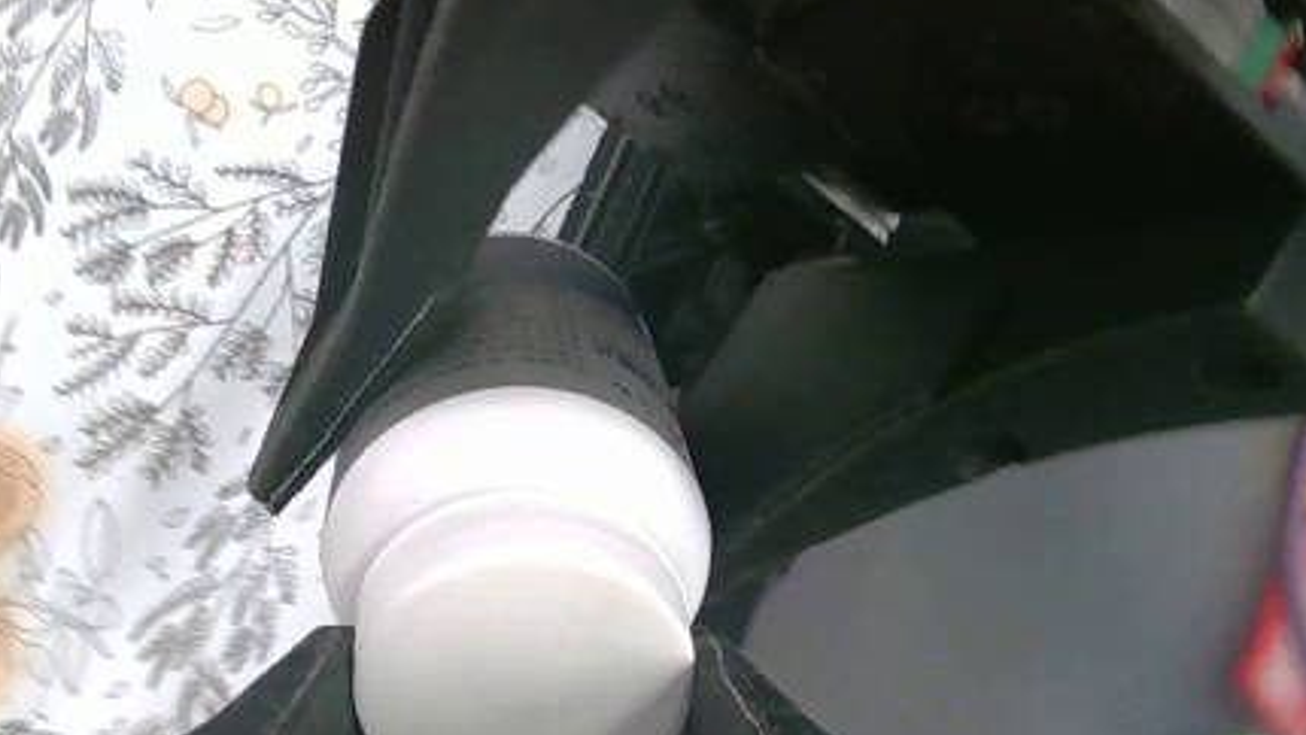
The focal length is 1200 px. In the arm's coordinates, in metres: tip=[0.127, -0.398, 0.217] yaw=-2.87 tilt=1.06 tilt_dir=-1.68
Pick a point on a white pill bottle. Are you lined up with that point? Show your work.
White pill bottle: at (514, 533)
Going straight down, the gripper lands at: (524, 659)
Offset right in the picture ≈ -0.013 m
Offset up in the picture ≈ 0.014 m
Picture right, in the arm's axes = (cos(yaw), sin(yaw)) = (cos(-2.87), sin(-2.87)) = (-0.963, -0.268)
Picture up, in the arm's axes = (-sin(yaw), cos(yaw)) = (0.268, -0.963)
Move = offset right × picture right + offset up × picture up = -0.013 × (-0.963, -0.268) + 0.014 × (0.268, -0.963) = (0.016, -0.010) m
New position = tip + move = (0.127, -0.398) + (0.016, -0.010) = (0.143, -0.408) m
Length of the move = √(0.016² + (-0.010)²) = 0.019 m
Lined up (within 0.02 m)? 0.019 < 0.02, so yes
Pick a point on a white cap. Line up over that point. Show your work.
White cap: at (520, 618)
Going straight down, the gripper lands at: (524, 659)
Offset right in the picture ≈ -0.012 m
Offset up in the picture ≈ 0.005 m
Picture right, in the arm's axes = (cos(yaw), sin(yaw)) = (cos(-2.87), sin(-2.87)) = (-0.963, -0.268)
Picture up, in the arm's axes = (-sin(yaw), cos(yaw)) = (0.268, -0.963)
Move = offset right × picture right + offset up × picture up = -0.012 × (-0.963, -0.268) + 0.005 × (0.268, -0.963) = (0.013, -0.002) m
New position = tip + move = (0.127, -0.398) + (0.013, -0.002) = (0.140, -0.400) m
Length of the move = √(0.013² + (-0.002)²) = 0.013 m
Lined up to begin with (within 0.02 m)? 0.013 < 0.02, so yes
